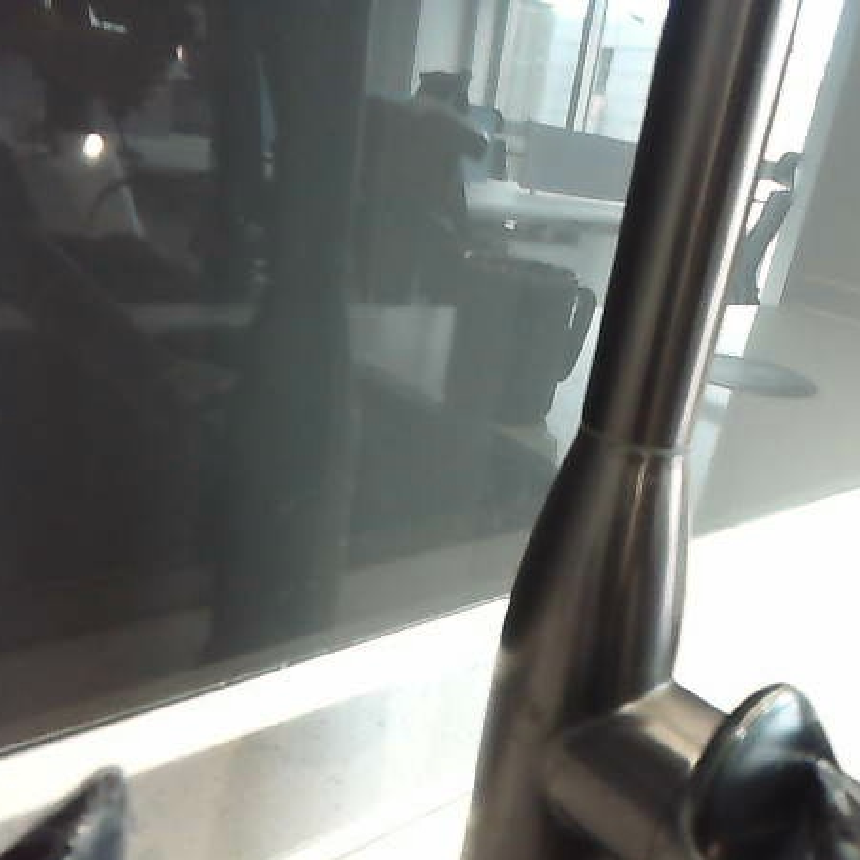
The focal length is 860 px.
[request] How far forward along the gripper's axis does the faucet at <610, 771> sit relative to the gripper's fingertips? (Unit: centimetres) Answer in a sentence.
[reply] The approach depth from the fingertips to the faucet at <610, 771> is about 5.7 centimetres.
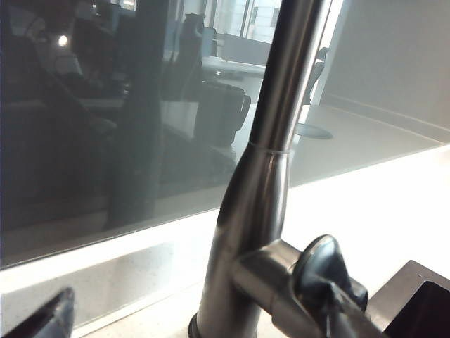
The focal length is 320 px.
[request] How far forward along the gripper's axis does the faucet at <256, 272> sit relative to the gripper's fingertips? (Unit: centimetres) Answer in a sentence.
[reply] The approach depth from the fingertips to the faucet at <256, 272> is about 6.0 centimetres.
